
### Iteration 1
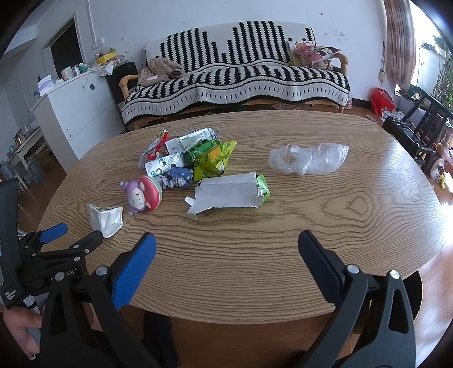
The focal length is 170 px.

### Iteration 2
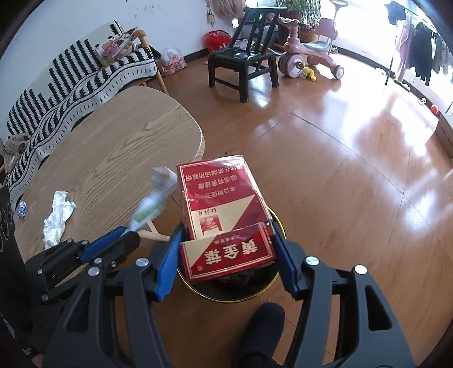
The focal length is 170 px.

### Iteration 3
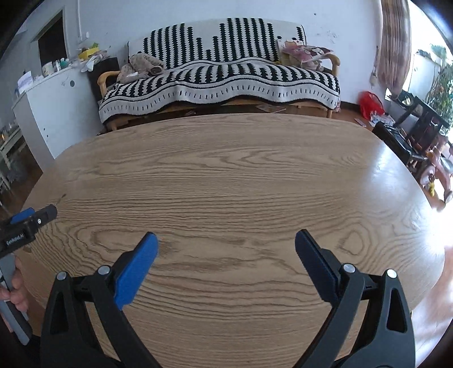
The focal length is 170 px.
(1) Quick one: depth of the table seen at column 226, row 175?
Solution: 0.286 metres, roughly.
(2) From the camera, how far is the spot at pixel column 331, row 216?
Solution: Depth: 0.218 metres.
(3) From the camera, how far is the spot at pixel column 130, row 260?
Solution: About 0.075 metres from the camera.
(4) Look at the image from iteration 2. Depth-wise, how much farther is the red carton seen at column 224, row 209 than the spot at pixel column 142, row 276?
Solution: It's 0.051 metres farther away.
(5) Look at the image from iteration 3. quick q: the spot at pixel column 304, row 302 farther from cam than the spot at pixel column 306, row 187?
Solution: Nope
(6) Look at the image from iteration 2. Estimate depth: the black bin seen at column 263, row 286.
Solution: 0.327 metres or so.
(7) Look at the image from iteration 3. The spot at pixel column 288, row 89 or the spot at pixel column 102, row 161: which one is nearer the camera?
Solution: The spot at pixel column 102, row 161.
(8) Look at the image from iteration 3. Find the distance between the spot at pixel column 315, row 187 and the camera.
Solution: 0.259 metres, roughly.
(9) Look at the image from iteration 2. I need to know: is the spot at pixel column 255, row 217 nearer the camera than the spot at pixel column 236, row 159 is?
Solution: Yep
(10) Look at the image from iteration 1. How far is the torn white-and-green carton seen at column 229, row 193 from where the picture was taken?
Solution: Close to 0.259 metres.
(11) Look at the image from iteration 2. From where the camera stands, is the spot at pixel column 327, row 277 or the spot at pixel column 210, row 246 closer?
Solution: The spot at pixel column 327, row 277 is closer to the camera.
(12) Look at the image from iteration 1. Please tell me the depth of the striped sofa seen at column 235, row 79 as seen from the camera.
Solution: It's roughly 0.937 metres from the lens.
